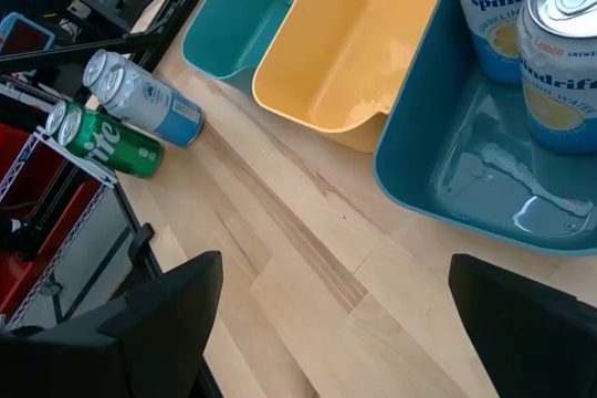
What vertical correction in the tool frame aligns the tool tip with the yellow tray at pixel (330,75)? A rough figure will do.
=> 5 centimetres up.
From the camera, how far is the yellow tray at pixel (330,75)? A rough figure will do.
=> Roughly 39 centimetres.
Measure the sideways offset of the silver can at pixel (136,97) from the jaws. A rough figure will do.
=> 21 centimetres to the left.
